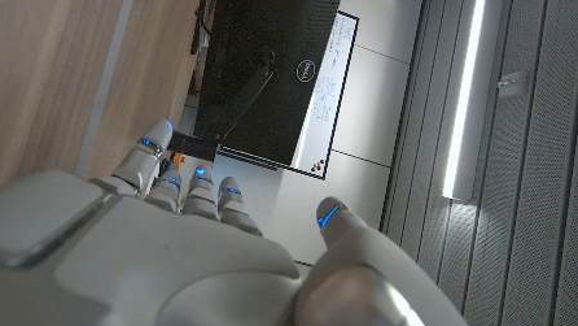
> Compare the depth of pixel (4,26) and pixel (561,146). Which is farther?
Pixel (561,146).
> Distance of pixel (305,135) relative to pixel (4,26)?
Roughly 1.91 m.
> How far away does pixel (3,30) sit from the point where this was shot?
Roughly 0.12 m.
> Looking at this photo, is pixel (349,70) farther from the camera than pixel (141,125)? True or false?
True.
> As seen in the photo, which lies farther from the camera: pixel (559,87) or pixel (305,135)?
Pixel (305,135).
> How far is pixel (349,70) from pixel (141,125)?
Roughly 1.87 m.
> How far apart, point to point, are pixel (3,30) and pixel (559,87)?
Roughly 1.86 m.
